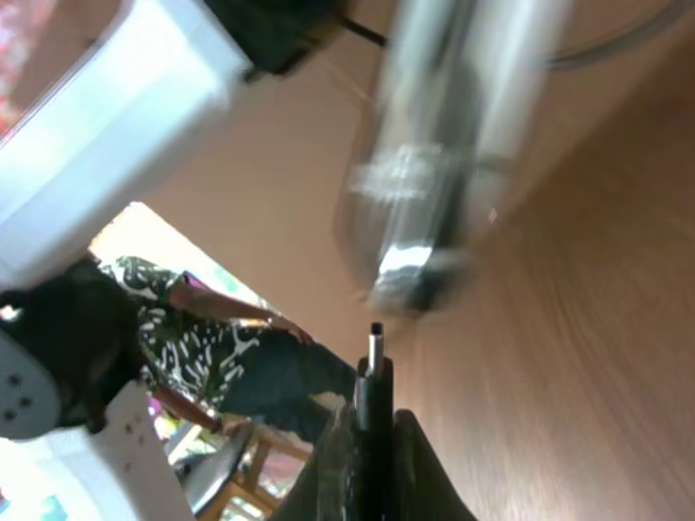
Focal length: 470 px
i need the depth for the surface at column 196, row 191 836 millimetres.
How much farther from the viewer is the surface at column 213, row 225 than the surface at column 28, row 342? 599 millimetres.
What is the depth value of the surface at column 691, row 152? 450 millimetres.
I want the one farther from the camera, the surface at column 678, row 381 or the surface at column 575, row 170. The surface at column 575, row 170.
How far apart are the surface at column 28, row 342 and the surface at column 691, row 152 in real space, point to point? 573 millimetres.
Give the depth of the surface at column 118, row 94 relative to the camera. 219 millimetres.
